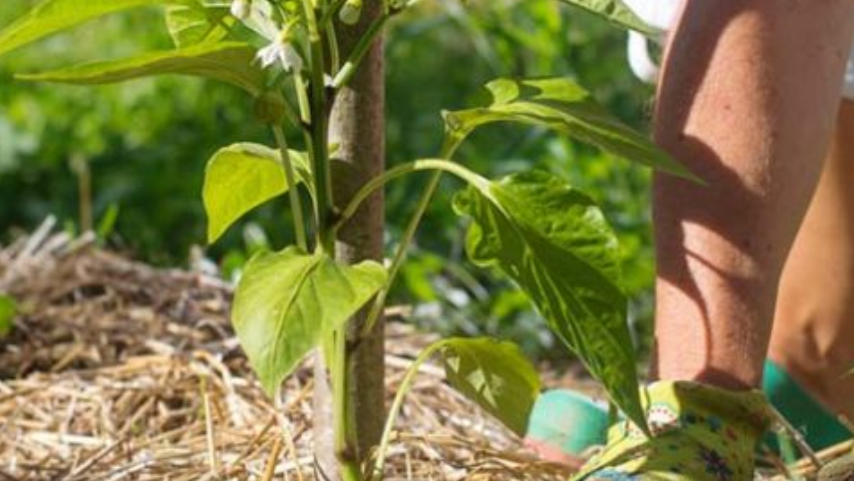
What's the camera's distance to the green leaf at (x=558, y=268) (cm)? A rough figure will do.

About 109 cm.

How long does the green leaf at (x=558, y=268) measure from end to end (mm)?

Probably 129 mm.

